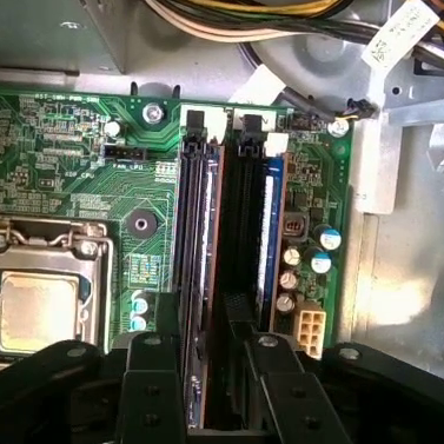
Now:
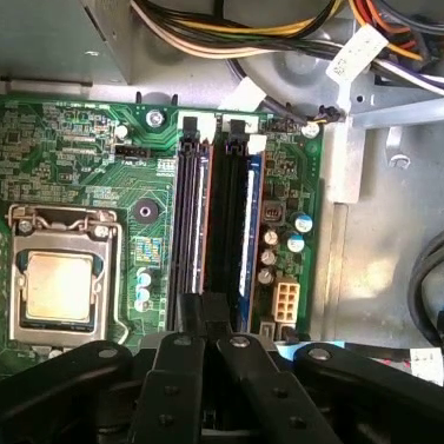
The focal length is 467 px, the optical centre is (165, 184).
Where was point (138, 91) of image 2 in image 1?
[133, 81]
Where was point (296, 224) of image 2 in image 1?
[321, 240]
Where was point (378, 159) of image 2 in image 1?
[415, 162]
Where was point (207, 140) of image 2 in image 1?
[216, 139]
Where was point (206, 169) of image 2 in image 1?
[215, 174]
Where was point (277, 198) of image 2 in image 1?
[298, 208]
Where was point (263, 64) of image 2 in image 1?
[281, 49]
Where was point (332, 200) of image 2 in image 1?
[362, 211]
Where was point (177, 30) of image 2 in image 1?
[180, 6]
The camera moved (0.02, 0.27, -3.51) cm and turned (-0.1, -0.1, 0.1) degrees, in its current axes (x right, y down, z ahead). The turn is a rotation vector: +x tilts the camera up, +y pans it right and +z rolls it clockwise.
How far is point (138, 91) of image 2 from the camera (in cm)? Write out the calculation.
Same point in image 1: (133, 81)
Lens distortion: small
With the camera's turn undone = (133, 81) rotated by (0.1, 0.1, -0.1) degrees = (134, 80)
Shift in y = 80 - 91 = -11 px
Pixels from centre = 80 - 184 = -104 px
Depth = (focal length * move down - pixels from centre * move ahead) / shift = (467 * 0.27 - (-104) * (-3.51)) / (-11) = (126.09 - 365.04) / (-11) = -238.95 / (-11) = 21.7 cm
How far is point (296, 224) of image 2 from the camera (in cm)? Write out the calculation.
Same point in image 1: (321, 240)
Lens distortion: small
With the camera's turn undone = (321, 240) rotated by (0.1, 0.1, -0.1) degrees = (322, 239)
Shift in x = 322 - 296 = 26 px
Pixels from centre = 322 - 165 = 157 px
Depth = (focal length * move right - pixels from centre * move ahead) / shift = (467 * 0.02 - 157 * (-3.51)) / 26 = (9.34 - (-551.07)) / 26 = 560.41 / 26 = 21.6 cm
